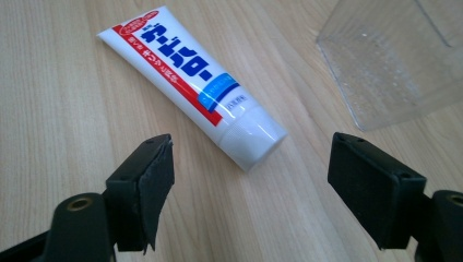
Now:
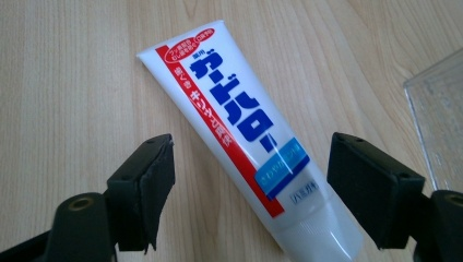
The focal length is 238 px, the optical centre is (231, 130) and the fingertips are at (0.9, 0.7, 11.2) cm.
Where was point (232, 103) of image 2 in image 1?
[175, 54]
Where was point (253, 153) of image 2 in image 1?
[195, 83]
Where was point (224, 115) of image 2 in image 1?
[170, 62]
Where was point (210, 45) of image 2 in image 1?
[156, 21]
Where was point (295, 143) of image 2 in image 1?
[227, 75]
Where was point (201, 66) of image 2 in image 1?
[150, 34]
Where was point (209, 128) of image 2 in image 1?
[159, 73]
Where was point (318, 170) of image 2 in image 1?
[249, 93]
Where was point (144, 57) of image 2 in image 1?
[103, 34]
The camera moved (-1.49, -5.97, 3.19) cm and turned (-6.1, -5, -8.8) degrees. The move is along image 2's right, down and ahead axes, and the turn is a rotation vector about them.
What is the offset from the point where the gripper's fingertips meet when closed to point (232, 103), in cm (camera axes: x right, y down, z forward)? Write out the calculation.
Match in image 1: (175, 54)
Lens distortion: small
With the camera's turn undone = (175, 54) rotated by (6.1, 5, 8.8) degrees = (209, 20)
Parallax in y = 20 - 103 = -83 px
Pixels from centre = 20 - 130 = -110 px
Depth = (focal length × move down - pixels from centre × move ahead) / parallax = (238 × (-5.97) - (-110) × 3.19) / (-83) = (-1420.86 - (-350.9)) / (-83) = -1069.96 / (-83) = 12.9 cm
Right of the camera = (x - centre x) × depth / focal length = (232 - 231) × 12.9 / 238 = 0.1 cm
Down from the camera = (y - centre y) × depth / focal length = (103 - 130) × 12.9 / 238 = -1.5 cm
Offset = (right, down, depth) - fingertips = (0.1, -1.5, 12.9) - (0.9, 0.7, 11.2) = (-0.8, -2.2, 1.7) cm
Would the fingertips close on that exact spot? no
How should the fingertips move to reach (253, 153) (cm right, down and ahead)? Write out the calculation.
Match in image 1: (195, 83)
Lens distortion: small
With the camera's turn undone = (195, 83) rotated by (6.1, 5, 8.8) degrees = (225, 53)
Parallax in y = 53 - 153 = -100 px
Pixels from centre = 53 - 130 = -77 px
Depth = (focal length × move down - pixels from centre × move ahead) / parallax = (238 × (-5.97) - (-77) × 3.19) / (-100) = (-1420.86 - (-245.63)) / (-100) = -1175.23 / (-100) = 11.8 cm
Right of the camera = (x - centre x) × depth / focal length = (253 - 231) × 11.8 / 238 = 1.1 cm
Down from the camera = (y - centre y) × depth / focal length = (153 - 130) × 11.8 / 238 = 1.1 cm
Offset = (right, down, depth) - fingertips = (1.1, 1.1, 11.8) - (0.9, 0.7, 11.2) = (0.2, 0.4, 0.6) cm
Would the fingertips close on that exact spot? yes
